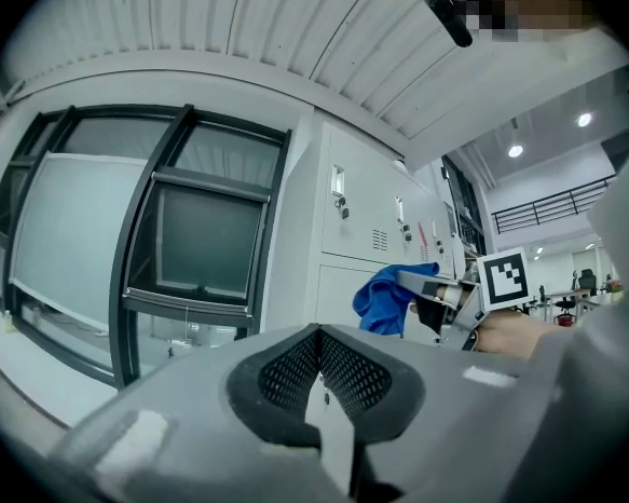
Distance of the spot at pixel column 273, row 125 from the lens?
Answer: Approximately 1.176 meters
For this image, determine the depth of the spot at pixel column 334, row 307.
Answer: Approximately 0.379 meters
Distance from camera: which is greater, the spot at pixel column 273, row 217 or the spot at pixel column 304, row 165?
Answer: The spot at pixel column 273, row 217
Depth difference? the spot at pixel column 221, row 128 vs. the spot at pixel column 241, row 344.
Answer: Approximately 1.030 meters
